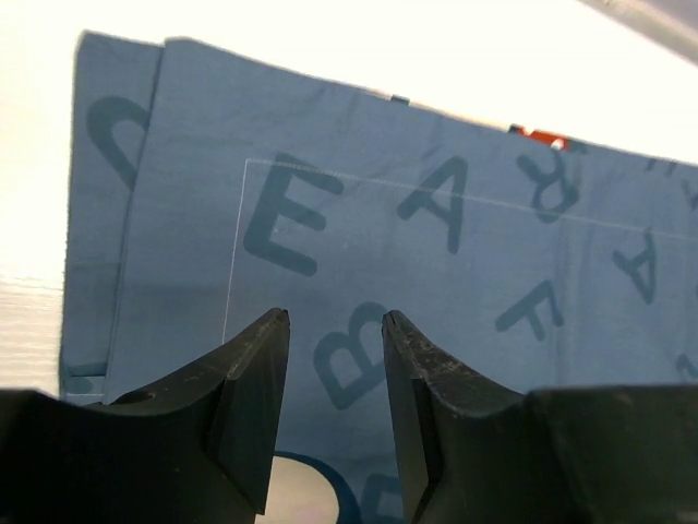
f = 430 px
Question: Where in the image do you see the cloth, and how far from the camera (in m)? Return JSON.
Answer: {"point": [437, 251], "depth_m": 0.264}

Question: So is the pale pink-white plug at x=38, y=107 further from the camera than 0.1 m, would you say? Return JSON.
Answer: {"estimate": null}

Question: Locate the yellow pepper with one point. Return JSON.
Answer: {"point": null}

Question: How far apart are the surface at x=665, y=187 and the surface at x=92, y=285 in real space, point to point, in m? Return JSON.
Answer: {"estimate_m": 0.418}

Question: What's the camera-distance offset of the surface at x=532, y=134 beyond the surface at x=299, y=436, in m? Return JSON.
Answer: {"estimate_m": 0.063}

